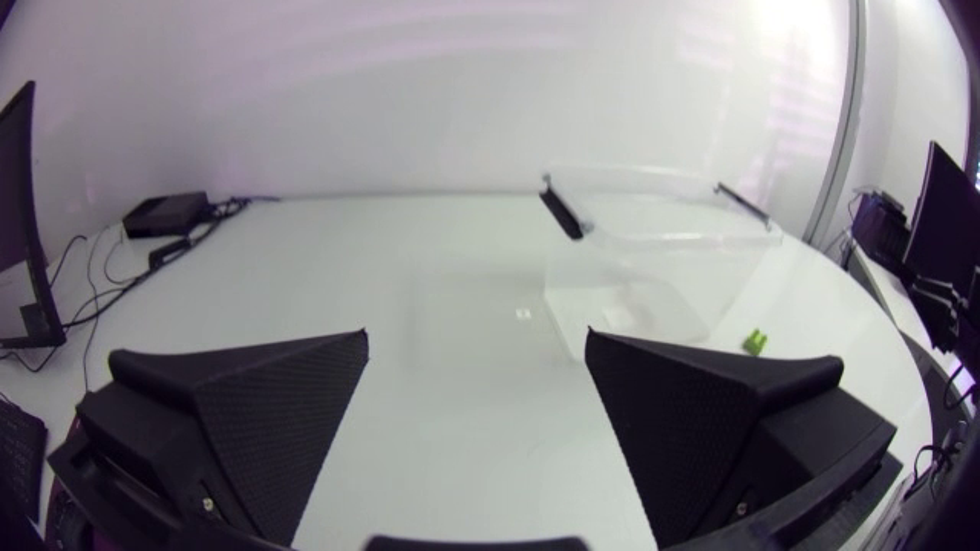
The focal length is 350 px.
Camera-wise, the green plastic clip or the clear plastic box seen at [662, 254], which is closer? The clear plastic box.
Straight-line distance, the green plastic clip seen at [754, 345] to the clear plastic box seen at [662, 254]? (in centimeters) About 26.3cm.
